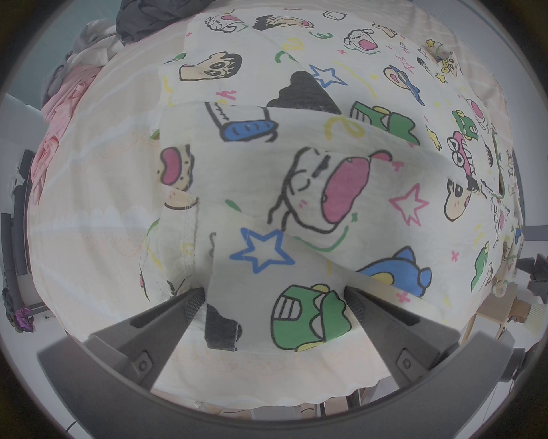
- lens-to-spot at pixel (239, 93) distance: 6.6 cm
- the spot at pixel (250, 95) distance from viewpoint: 6.6 cm
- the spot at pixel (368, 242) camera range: 6.3 cm
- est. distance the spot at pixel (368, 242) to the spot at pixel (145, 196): 13.1 cm
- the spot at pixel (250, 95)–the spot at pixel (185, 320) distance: 12.9 cm
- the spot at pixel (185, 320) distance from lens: 6.5 cm
